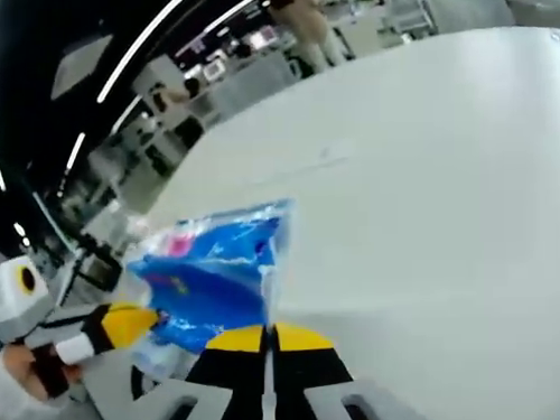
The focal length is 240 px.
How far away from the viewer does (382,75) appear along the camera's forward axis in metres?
0.522

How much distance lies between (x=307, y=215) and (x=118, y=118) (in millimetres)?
4983

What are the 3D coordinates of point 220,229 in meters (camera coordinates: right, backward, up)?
(-0.041, -0.158, -0.013)

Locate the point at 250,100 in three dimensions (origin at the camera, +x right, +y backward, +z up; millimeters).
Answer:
(-134, -1042, 523)

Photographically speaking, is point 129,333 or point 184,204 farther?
point 184,204

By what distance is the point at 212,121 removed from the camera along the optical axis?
281.6 cm

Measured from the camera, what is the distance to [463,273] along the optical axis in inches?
6.62

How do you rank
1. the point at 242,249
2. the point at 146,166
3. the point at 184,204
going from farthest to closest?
the point at 146,166 → the point at 184,204 → the point at 242,249

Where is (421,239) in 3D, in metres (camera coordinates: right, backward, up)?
(0.150, -0.219, -0.029)

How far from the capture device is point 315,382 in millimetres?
61

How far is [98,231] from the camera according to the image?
1774 millimetres

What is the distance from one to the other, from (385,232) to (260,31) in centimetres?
338.4

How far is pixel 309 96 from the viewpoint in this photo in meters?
0.668

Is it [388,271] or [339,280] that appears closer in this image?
[388,271]

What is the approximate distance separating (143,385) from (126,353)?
0.121m

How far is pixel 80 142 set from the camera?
11.082ft

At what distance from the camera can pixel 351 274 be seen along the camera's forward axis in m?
0.240

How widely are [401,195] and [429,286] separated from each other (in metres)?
0.124

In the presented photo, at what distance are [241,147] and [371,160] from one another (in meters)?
0.438

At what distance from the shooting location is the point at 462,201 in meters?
0.212

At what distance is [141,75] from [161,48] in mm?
744

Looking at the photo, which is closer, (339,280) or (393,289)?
(393,289)

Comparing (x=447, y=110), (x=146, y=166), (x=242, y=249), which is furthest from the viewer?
(x=146, y=166)
